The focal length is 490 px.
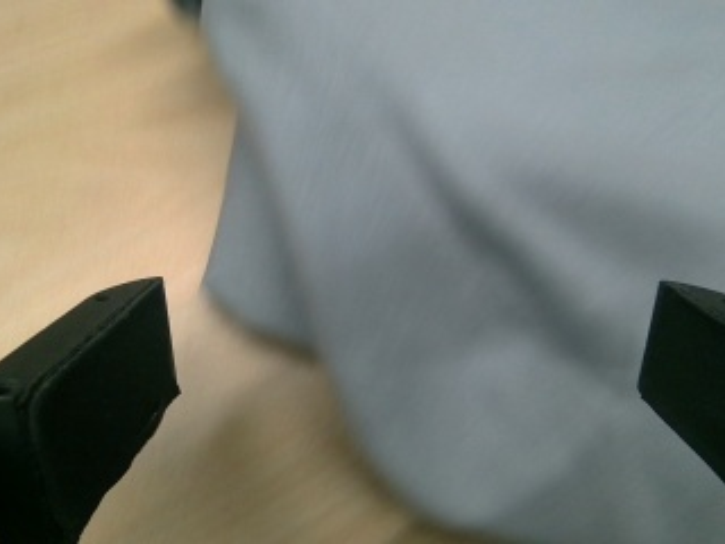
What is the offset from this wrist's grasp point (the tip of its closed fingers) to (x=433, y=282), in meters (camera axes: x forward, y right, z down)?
(0.005, 0.008, -0.005)

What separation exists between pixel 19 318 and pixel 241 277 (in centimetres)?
5.4

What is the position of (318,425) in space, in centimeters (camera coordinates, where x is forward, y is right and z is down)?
(10.7, -1.0, 3.3)

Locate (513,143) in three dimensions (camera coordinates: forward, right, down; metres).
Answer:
(0.135, 0.041, -0.035)

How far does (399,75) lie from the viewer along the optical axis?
147 millimetres

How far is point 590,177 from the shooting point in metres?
0.129

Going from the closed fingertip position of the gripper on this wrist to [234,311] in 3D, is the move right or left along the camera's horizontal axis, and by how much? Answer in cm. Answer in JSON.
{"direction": "left", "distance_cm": 4.0}

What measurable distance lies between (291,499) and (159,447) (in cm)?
3.1

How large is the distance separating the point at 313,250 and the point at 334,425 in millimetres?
42

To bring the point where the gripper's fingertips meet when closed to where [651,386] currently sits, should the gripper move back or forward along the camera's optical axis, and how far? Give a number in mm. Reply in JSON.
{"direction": "back", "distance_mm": 27}

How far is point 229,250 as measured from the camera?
123mm

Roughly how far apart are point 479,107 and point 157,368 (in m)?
0.110

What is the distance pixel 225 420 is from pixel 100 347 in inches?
1.78

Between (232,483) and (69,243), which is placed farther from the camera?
(69,243)

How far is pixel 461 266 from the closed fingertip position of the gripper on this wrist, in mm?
18

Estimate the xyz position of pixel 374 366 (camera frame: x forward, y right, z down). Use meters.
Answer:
(0.111, 0.003, 0.021)

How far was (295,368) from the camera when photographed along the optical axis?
0.113 metres

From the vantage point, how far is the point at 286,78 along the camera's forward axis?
0.148m

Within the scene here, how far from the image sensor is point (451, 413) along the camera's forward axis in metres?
0.108

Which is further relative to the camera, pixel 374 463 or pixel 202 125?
pixel 202 125

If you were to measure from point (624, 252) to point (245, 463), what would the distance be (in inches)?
3.74

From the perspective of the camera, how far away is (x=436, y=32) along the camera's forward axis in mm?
156

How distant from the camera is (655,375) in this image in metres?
0.085

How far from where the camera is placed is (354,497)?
10.1 cm

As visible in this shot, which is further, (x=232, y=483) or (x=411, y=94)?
(x=411, y=94)
